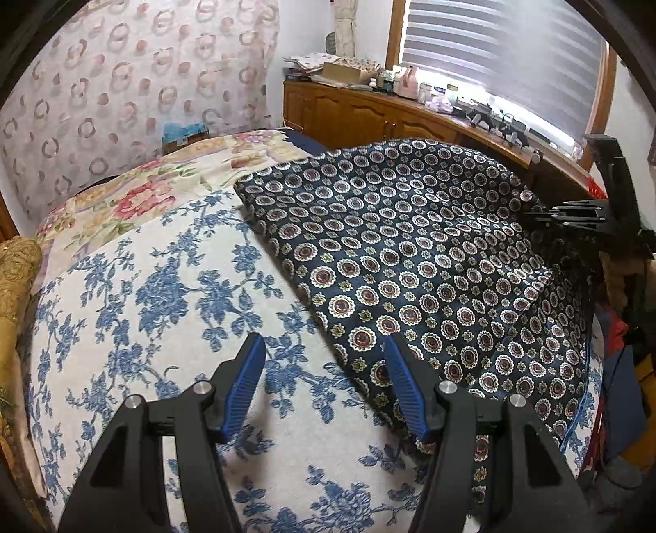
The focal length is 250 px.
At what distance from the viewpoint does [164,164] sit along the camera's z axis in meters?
0.91

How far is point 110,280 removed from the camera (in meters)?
0.17

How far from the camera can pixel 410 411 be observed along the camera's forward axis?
7.4 cm

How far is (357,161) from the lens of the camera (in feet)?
0.84

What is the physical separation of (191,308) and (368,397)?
13.7cm

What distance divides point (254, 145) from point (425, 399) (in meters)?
1.25

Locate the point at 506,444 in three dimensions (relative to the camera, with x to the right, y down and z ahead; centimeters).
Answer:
(5.4, 5.1, 4.6)

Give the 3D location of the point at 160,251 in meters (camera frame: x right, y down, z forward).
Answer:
(-0.155, -0.019, 0.198)

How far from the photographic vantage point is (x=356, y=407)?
0.434 feet

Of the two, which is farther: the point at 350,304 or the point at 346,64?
the point at 346,64

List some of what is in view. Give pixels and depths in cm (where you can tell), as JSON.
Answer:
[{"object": "wooden cabinet", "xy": [369, 115], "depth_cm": 127.9}, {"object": "patterned curtain", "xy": [135, 82]}, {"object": "pink floral blanket", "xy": [156, 181], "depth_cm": 82.1}, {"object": "gold cushion", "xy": [17, 279]}]

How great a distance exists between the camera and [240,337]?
0.16 meters

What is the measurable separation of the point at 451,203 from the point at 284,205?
0.18m

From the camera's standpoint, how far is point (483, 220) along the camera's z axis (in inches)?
9.14

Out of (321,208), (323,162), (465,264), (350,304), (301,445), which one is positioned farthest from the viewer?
(323,162)

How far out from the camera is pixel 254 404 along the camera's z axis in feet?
0.42

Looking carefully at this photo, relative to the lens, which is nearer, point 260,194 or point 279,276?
point 279,276

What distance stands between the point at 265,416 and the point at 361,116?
5.289 feet
